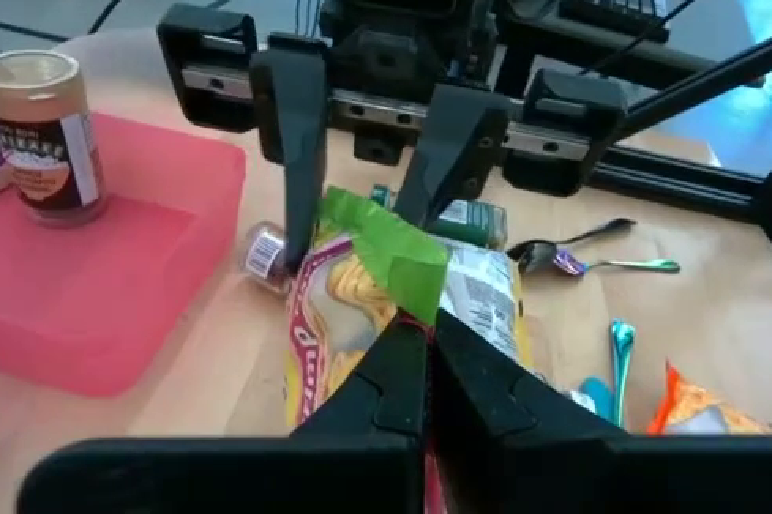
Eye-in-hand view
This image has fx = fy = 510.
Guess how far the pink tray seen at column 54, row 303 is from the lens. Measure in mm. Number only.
326
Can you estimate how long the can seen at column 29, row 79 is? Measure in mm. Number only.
121
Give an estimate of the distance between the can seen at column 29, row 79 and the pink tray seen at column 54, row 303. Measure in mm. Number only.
143
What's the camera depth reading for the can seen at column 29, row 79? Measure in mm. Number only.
321
